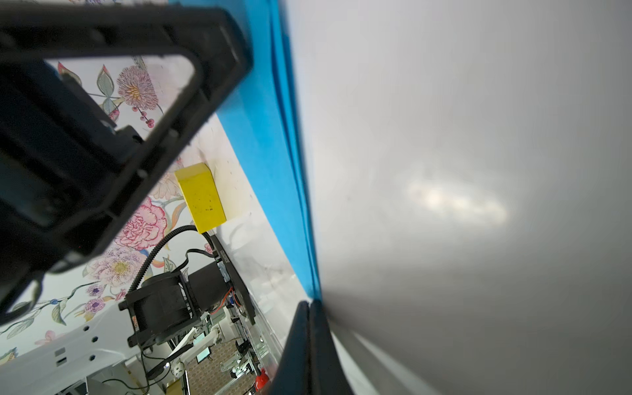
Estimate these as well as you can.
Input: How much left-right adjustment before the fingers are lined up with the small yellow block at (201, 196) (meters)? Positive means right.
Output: -0.102
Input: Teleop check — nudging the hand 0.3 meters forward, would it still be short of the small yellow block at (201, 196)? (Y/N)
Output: N
